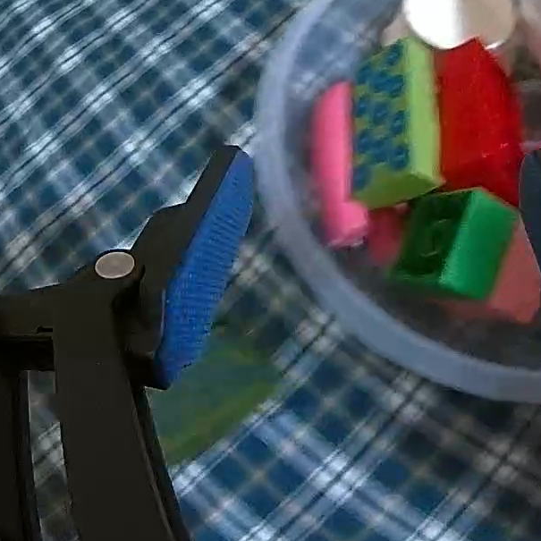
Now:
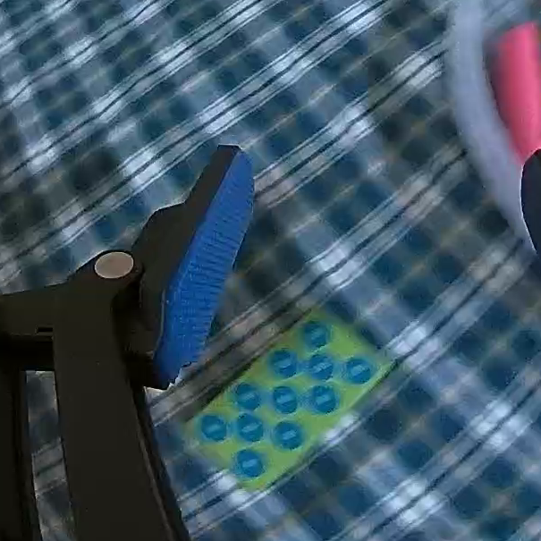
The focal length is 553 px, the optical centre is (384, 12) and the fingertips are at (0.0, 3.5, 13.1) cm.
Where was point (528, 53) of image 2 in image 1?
[340, 113]
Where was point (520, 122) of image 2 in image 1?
[328, 187]
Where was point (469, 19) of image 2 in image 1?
[277, 87]
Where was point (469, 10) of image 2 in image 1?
[279, 77]
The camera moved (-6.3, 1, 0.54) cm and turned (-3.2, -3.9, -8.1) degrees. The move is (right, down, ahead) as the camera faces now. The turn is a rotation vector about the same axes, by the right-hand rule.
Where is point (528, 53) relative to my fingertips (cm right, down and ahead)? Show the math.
Same point in image 1: (340, 113)
Lens distortion: small
Without the rotation = (340, 113) rotated by (3.2, 3.9, 8.1) degrees = (366, 77)
Disparity in x = 366 - 528 = -162 px
Pixels from centre = 366 - 384 = -18 px
Depth = (focal length * move right - pixels from centre * move ahead) / disparity = (553 * (-6.3) - (-18) * 0.54) / (-162) = (-3483.9 - (-9.72)) / (-162) = -3474.18 / (-162) = 21.4 cm
Right of the camera = (x - centre x) * depth / focal length = (528 - 384) * 21.4 / 553 = 5.6 cm
Down from the camera = (y - centre y) * depth / focal length = (53 - 12) * 21.4 / 553 = 1.6 cm
From the fingertips = (right, down, depth) - fingertips = (5.6, 1.6, 21.4) - (0.0, 3.5, 13.1) = (5.6, -1.9, 8.3) cm
Between the fingers? no
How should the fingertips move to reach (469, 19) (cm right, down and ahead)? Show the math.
Same point in image 1: (277, 87)
Lens distortion: small
Without the rotation = (277, 87) rotated by (3.2, 3.9, 8.1) degrees = (309, 42)
Disparity in x = 309 - 469 = -160 px
Pixels from centre = 309 - 384 = -75 px
Depth = (focal length * move right - pixels from centre * move ahead) / disparity = (553 * (-6.3) - (-75) * 0.54) / (-160) = (-3483.9 - (-40.5)) / (-160) = -3443.4 / (-160) = 21.5 cm
Right of the camera = (x - centre x) * depth / focal length = (469 - 384) * 21.5 / 553 = 3.3 cm
Down from the camera = (y - centre y) * depth / focal length = (19 - 12) * 21.5 / 553 = 0.3 cm
From the fingertips = (right, down, depth) - fingertips = (3.3, 0.3, 21.5) - (0.0, 3.5, 13.1) = (3.3, -3.2, 8.4) cm
Between the fingers? no
